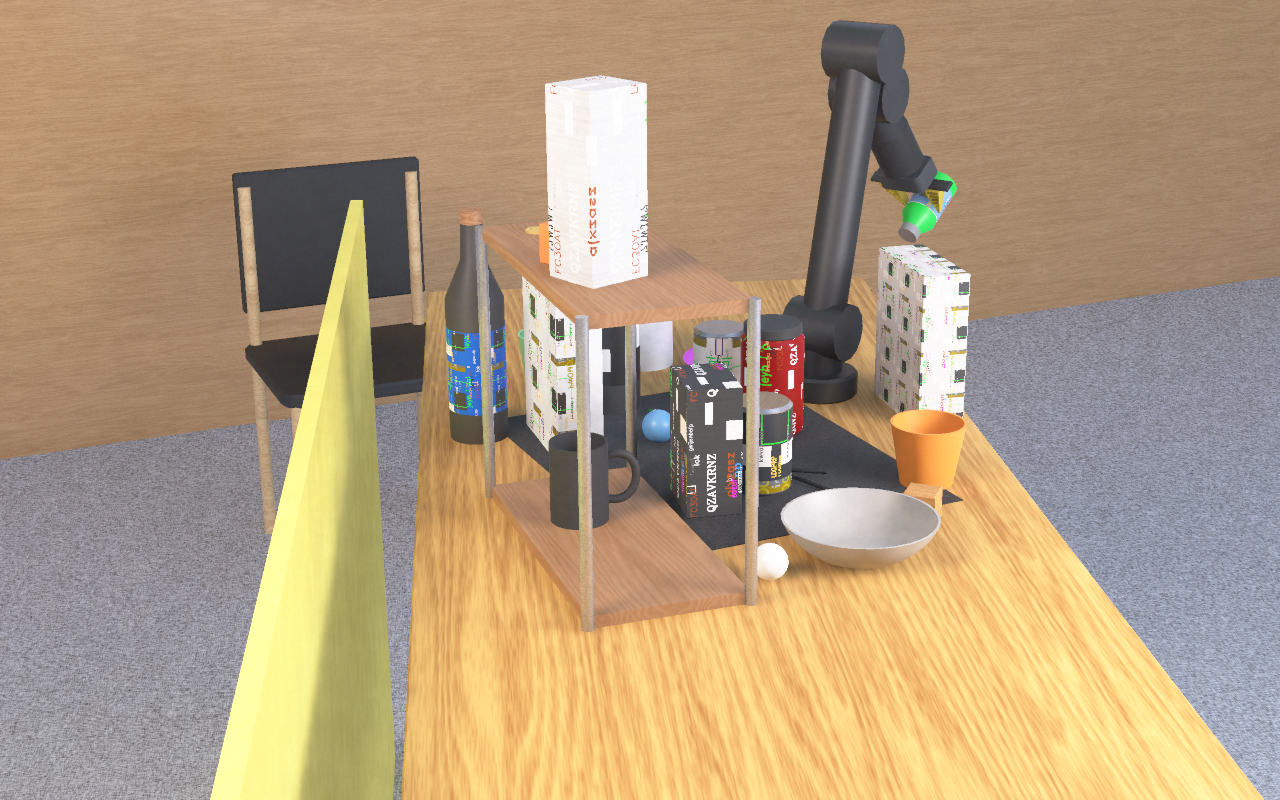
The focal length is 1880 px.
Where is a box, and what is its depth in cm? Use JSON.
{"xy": [597, 180], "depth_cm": 186.0}
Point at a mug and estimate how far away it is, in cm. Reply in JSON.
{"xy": [568, 479], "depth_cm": 209.9}
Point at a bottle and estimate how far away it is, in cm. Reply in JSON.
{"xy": [469, 343], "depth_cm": 237.5}
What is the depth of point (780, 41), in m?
5.39
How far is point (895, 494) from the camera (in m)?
2.14
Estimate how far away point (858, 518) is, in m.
2.14
